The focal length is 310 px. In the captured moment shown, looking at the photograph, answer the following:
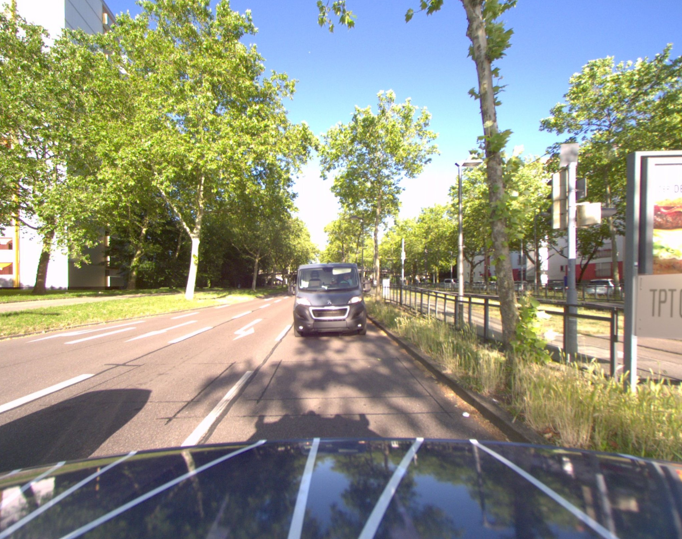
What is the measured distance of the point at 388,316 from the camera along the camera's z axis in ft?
39.9

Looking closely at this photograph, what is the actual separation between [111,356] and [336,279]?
22.0 ft

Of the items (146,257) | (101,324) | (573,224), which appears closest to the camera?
(573,224)

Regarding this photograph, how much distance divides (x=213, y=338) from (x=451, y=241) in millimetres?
40275

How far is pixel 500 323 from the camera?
4.41 metres

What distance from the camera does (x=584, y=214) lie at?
19.4 feet

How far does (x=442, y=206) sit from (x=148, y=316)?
3745 cm

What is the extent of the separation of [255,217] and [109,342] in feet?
58.4

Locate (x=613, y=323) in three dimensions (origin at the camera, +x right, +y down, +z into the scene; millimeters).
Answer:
(3074, 628, 3746)

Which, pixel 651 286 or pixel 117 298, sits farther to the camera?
pixel 117 298

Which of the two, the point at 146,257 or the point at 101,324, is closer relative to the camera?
the point at 101,324

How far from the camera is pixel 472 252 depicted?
51364 millimetres

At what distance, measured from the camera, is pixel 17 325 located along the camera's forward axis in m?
9.75

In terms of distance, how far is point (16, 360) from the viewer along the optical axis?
21.7ft

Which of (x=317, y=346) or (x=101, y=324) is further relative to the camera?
(x=101, y=324)

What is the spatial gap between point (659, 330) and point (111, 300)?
79.4 feet

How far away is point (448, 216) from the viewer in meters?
49.1

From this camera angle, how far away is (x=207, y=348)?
780 centimetres

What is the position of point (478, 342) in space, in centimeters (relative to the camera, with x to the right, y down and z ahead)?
(287, 157, 674)

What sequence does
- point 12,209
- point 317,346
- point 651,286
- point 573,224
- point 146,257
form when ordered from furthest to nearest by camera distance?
point 146,257, point 12,209, point 317,346, point 573,224, point 651,286

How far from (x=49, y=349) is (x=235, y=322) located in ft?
21.1

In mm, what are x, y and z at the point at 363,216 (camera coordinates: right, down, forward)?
(1679, -4462, 26466)

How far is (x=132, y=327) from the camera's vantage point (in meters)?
11.7
